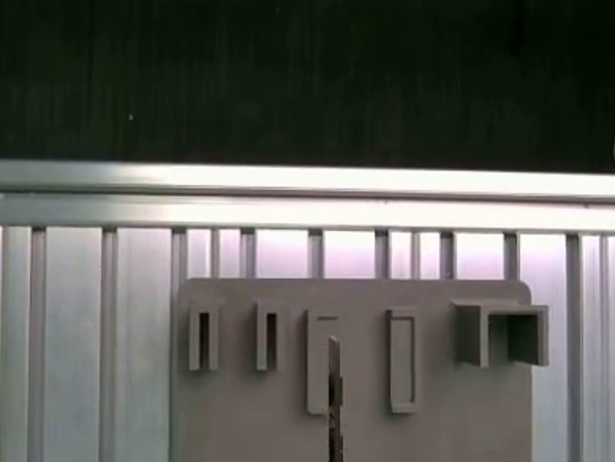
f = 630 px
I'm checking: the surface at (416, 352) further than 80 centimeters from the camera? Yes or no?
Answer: no
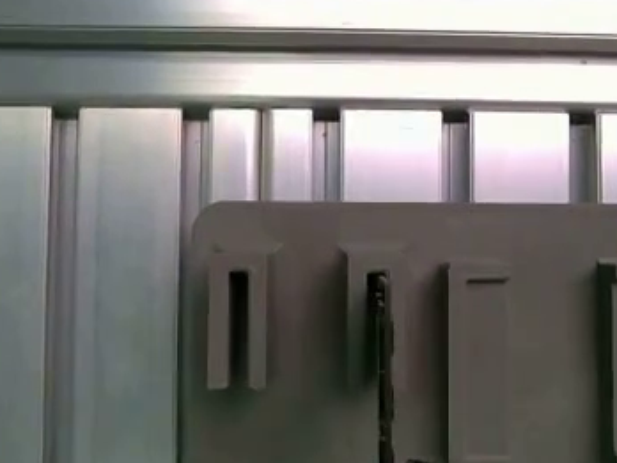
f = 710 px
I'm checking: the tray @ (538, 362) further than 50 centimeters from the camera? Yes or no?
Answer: no
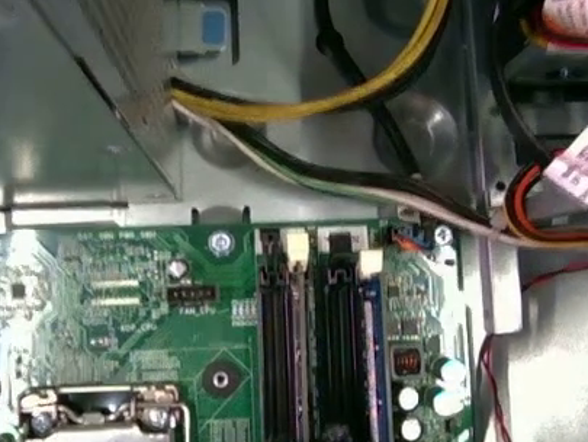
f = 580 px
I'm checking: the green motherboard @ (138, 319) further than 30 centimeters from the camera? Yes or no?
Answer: no
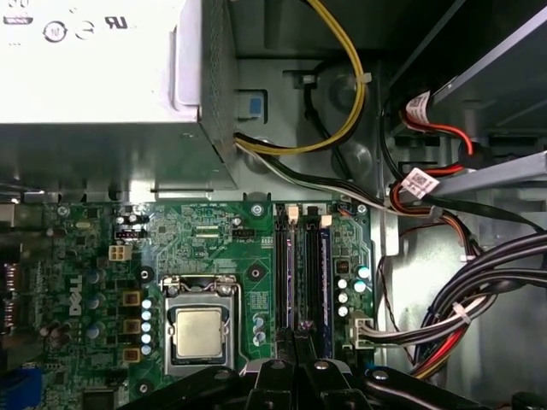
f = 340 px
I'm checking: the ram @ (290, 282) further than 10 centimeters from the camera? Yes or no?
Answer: yes
